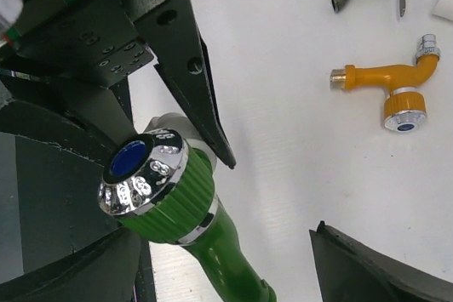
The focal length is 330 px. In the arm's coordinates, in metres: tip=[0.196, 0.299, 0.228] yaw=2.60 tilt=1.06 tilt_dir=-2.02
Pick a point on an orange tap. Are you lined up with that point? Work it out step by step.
Orange tap: at (405, 112)
Where the gripper would land if it went straight down: (224, 234)
Error right in the picture ≈ 0.147 m
Error up in the picture ≈ 0.125 m
Picture right, in the arm's axes = (cos(yaw), sin(yaw)) = (cos(2.60), sin(2.60)) = (-0.857, 0.516)
Picture up, in the arm's axes = (-sin(yaw), cos(yaw)) = (-0.516, -0.857)
Move = error right × picture right + error up × picture up = 0.147 × (-0.857, 0.516) + 0.125 × (-0.516, -0.857) = (-0.190, -0.031) m
Goal = tip + move = (0.196, 0.299) + (-0.190, -0.031) = (0.006, 0.268) m
Length of the move = √((-0.190)² + (-0.031)²) = 0.193 m
Lined up (within 0.02 m)? 0.193 ≥ 0.02, so no
